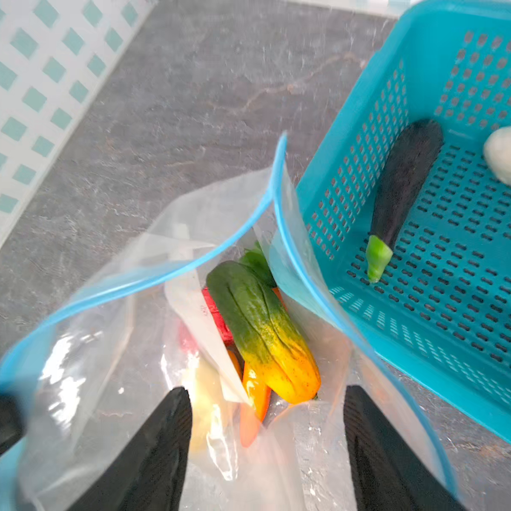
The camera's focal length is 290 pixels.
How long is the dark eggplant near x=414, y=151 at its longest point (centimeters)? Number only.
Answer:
14
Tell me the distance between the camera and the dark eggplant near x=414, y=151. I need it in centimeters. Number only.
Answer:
27
